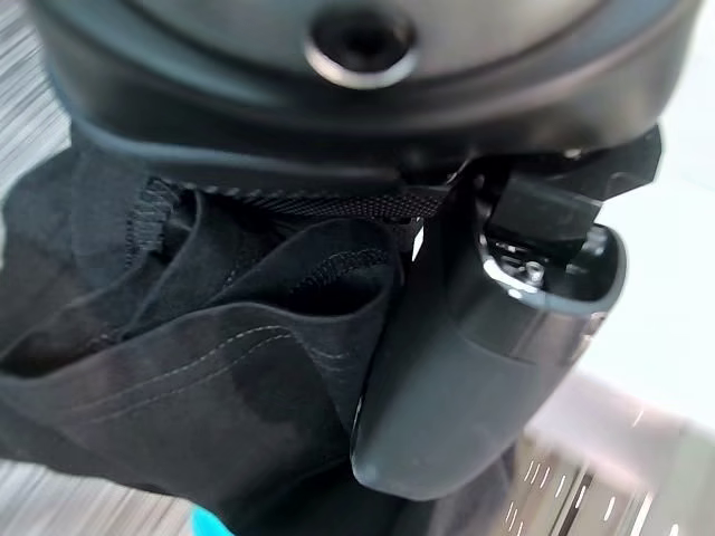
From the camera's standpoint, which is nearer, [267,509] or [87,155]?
[87,155]

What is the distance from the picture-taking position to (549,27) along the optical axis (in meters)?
0.039

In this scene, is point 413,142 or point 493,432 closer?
point 413,142

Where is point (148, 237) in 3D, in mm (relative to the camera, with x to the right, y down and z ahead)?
(-54, -10, 80)

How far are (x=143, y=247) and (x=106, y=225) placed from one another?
1.1cm

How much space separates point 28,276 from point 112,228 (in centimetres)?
2.8

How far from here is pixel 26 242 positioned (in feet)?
0.279

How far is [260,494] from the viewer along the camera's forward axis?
10.7cm

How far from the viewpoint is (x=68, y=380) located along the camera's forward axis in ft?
0.276

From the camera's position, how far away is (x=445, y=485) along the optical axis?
0.083 m

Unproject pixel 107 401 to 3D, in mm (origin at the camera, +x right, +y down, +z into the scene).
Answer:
(-69, 31, 88)

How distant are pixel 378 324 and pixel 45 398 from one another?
87 millimetres

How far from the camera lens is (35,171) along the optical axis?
0.291 feet

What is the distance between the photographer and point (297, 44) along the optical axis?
0.135 feet

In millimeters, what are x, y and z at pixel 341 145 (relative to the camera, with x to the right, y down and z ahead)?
(-5, -21, 52)

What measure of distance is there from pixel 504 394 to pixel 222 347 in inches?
2.60

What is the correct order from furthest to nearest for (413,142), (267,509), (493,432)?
(267,509), (493,432), (413,142)

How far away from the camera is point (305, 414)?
0.311 feet

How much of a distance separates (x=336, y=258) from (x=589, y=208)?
1.95 inches

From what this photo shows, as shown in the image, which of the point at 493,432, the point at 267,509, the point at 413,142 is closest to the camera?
the point at 413,142

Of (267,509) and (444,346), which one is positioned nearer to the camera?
(444,346)

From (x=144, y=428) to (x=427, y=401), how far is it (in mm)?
78

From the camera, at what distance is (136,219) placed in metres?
0.079
